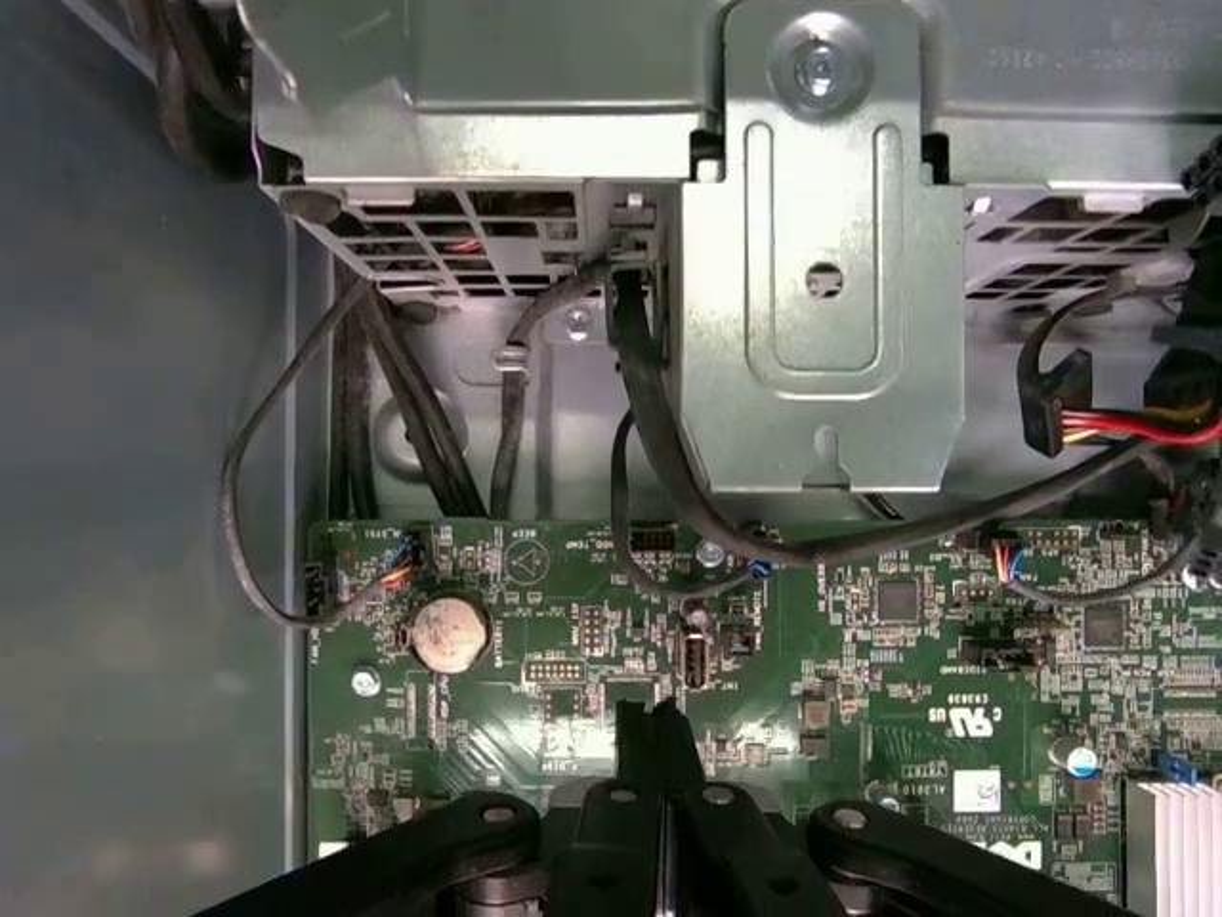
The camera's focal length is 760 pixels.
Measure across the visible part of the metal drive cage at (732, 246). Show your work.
True size: about 17.6 cm
Edges: (327, 246), (1188, 246)
Size in the image = 1188 - 327 = 861 px
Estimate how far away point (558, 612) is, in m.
0.209
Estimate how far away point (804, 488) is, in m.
0.128
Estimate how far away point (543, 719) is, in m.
0.209
